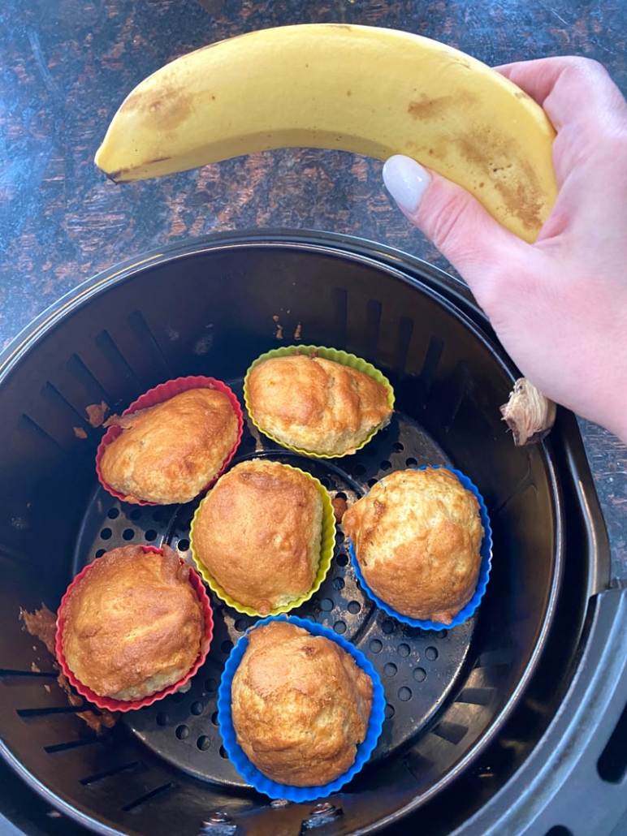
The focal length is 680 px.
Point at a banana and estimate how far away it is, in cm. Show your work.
Position in the image: (343, 114)
Opposite edges: (132, 93), (553, 131)
Size in pixels = √((553 - 132)² + (131 - 93)²) = 423 px
Actual size ≈ 13.9 cm
Distance = focal length × actual size / size in pixels = 680 × 13.9 / 423 = 22.3 cm
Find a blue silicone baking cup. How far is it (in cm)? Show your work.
Position in the image: (237, 749)
Opposite edges: (265, 795), (330, 631)
Size in pixels = √((330 - 265)² + (795 - 631)²) = 176 px
Actual size ≈ 7.1 cm
Distance = focal length × actual size / size in pixels = 680 × 7.1 / 176 = 27.4 cm
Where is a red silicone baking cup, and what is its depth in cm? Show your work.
Position in the image: (160, 693)
Opposite edges: (69, 681), (209, 609)
Size in pixels = √((209 - 69)² + (681 - 609)²) = 157 px
Actual size ≈ 6.6 cm
Distance = focal length × actual size / size in pixels = 680 × 6.6 / 157 = 28.6 cm
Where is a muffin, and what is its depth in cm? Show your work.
Position in the image: (300, 704)
Opposite edges: (276, 621), (321, 783)
Size in pixels = √((321 - 276)² + (783 - 621)²) = 168 px
Actual size ≈ 6.5 cm
Distance = focal length × actual size / size in pixels = 680 × 6.5 / 168 = 26.3 cm
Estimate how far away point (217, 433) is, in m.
0.319
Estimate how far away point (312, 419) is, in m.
0.309
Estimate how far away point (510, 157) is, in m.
0.225
